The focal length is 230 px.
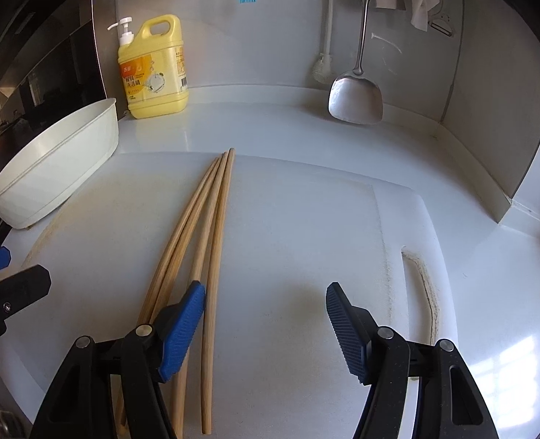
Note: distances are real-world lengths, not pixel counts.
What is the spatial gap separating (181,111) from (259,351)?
45.0cm

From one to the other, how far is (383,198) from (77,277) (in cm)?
27.0

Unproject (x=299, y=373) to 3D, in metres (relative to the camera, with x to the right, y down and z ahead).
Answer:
(0.015, 0.076, 0.092)

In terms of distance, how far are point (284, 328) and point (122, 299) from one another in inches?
4.07

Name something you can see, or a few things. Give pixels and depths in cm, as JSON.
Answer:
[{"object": "chopsticks", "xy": [203, 242], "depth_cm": 14.5}]

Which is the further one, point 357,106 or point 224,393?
point 357,106

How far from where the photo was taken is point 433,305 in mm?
117

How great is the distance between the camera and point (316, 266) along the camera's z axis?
0.452 feet

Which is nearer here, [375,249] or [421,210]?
[375,249]

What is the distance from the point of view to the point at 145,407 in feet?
0.117

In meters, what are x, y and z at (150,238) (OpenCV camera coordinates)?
(-0.089, 0.013, 0.150)

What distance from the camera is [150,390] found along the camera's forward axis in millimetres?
42

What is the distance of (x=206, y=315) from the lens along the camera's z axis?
111 millimetres

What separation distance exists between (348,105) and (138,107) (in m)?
0.402

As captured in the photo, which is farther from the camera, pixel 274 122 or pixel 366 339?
pixel 274 122

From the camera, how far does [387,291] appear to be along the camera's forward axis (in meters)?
0.125

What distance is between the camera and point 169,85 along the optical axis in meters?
0.343

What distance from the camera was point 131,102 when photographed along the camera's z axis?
14.07 inches
